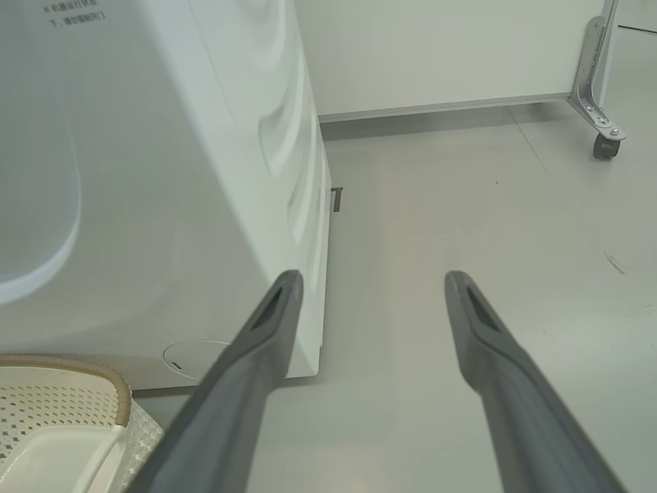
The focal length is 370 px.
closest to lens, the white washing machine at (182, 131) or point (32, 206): The white washing machine at (182, 131)
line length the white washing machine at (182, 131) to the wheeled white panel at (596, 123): 0.853 metres
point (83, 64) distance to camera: 0.211 metres
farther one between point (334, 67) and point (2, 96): Point (334, 67)
